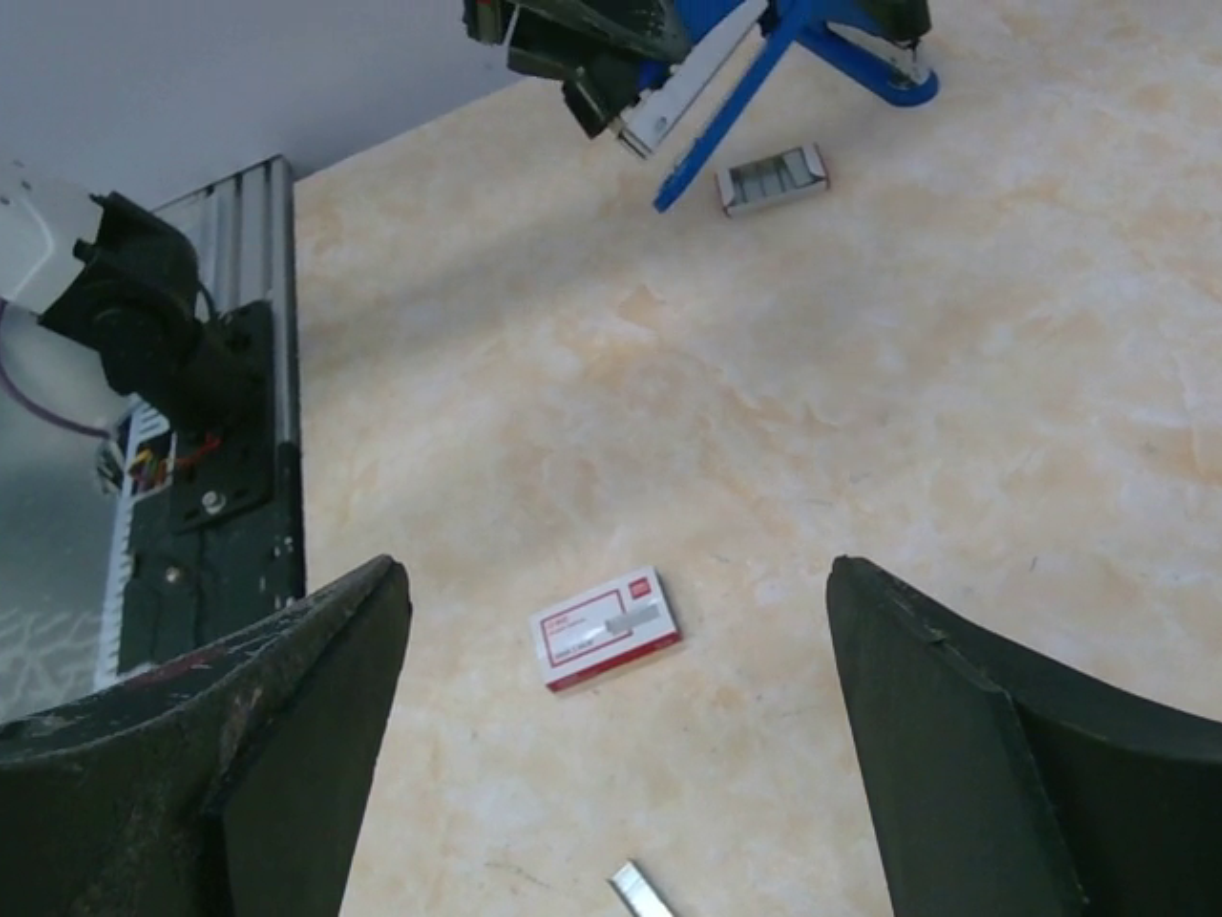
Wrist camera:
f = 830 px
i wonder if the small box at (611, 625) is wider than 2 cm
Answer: yes
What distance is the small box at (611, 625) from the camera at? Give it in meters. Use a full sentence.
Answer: The small box at (611, 625) lies at roughly 0.399 m from the camera.
